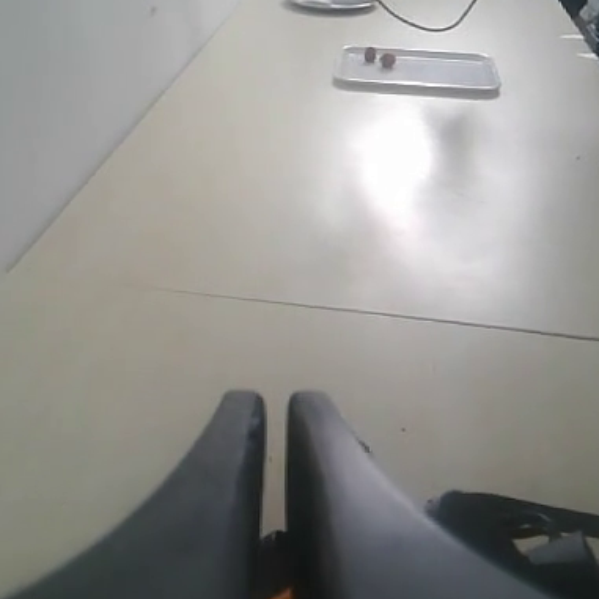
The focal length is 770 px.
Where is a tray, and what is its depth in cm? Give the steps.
Position in the image: (420, 69)
Opposite edges: (337, 65), (498, 75)
Apparent span = sqrt((498 - 337)^2 + (75 - 65)^2) = 161 px
Real span ≈ 24.4 cm
Distance = focal length * real span / apparent span = 770 * 24.4 / 161 = 116.7 cm
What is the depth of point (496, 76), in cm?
116.5
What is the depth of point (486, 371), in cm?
59.3
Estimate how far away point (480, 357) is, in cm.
60.7
